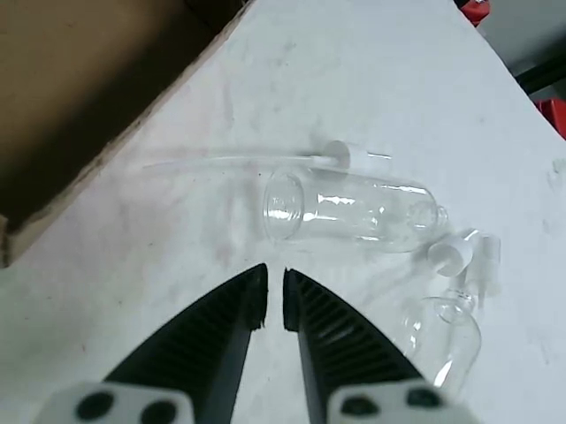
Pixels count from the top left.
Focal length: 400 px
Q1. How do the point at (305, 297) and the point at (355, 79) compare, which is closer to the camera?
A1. the point at (305, 297)

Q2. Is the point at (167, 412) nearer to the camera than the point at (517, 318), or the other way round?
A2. the point at (167, 412)

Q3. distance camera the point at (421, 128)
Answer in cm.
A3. 30.0 cm

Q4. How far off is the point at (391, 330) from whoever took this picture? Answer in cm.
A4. 22.9 cm

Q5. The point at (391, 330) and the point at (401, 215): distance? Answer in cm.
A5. 7.4 cm

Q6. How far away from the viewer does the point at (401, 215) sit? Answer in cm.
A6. 25.9 cm

